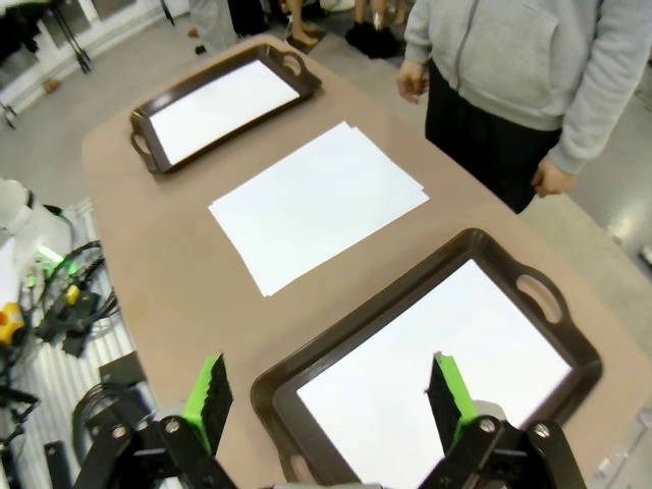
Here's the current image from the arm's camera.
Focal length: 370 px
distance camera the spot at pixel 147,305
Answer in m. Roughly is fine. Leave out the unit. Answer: 0.53
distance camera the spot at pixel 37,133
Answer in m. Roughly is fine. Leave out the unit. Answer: 2.40
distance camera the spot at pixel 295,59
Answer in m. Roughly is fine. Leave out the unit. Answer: 0.78
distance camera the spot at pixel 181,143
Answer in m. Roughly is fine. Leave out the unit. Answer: 0.70
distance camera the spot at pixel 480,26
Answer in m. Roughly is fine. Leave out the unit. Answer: 0.51
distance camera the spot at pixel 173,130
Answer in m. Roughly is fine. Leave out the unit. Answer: 0.72
